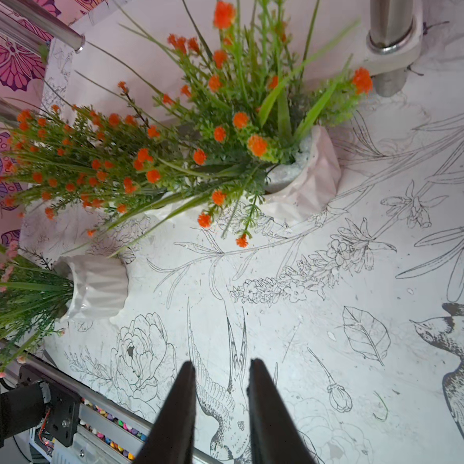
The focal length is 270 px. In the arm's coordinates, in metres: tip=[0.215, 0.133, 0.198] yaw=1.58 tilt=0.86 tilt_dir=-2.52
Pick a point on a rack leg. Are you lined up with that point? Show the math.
Rack leg: at (387, 30)
Spot straight below the gripper: (335, 319)
Gap right in the picture ≈ 0.065 m
Gap up in the picture ≈ 0.191 m
Picture right, in the arm's axes = (cos(yaw), sin(yaw)) = (cos(1.58), sin(1.58)) = (-0.009, 1.000)
Picture up, in the arm's axes = (-sin(yaw), cos(yaw)) = (-1.000, -0.009)
Move = gap right × picture right + gap up × picture up = 0.065 × (-0.009, 1.000) + 0.191 × (-1.000, -0.009) = (-0.192, 0.063) m
Target = tip + move = (0.215, 0.133) + (-0.192, 0.063) = (0.023, 0.196) m
Length of the move = √((-0.192)² + 0.063²) = 0.202 m
Lined up (within 0.02 m)? 0.202 ≥ 0.02, so no
